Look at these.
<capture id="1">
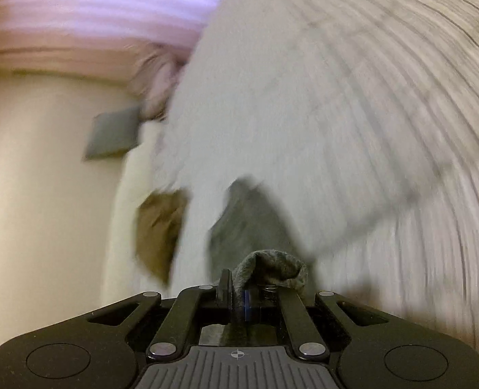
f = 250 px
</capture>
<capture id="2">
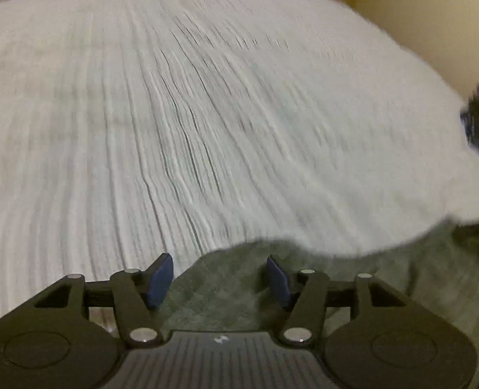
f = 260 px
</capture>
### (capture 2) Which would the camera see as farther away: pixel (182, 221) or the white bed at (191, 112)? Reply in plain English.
The white bed at (191, 112) is more distant.

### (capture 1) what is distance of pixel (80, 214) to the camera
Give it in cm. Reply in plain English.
Maybe 128.9 cm.

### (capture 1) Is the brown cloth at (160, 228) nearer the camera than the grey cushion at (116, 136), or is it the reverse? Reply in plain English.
The brown cloth is in front.

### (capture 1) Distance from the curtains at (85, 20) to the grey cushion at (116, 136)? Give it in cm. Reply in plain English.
102.9 cm or so.

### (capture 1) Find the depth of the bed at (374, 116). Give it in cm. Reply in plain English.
Around 18.5 cm.

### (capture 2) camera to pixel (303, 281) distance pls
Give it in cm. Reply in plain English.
Depth: 9.6 cm.

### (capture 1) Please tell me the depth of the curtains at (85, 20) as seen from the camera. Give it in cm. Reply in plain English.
It's roughly 131.2 cm from the lens.

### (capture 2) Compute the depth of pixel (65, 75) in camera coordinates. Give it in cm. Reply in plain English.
It's about 24.3 cm away.

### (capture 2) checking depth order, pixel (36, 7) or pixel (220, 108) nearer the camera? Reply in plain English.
Pixel (220, 108), by the look of it.

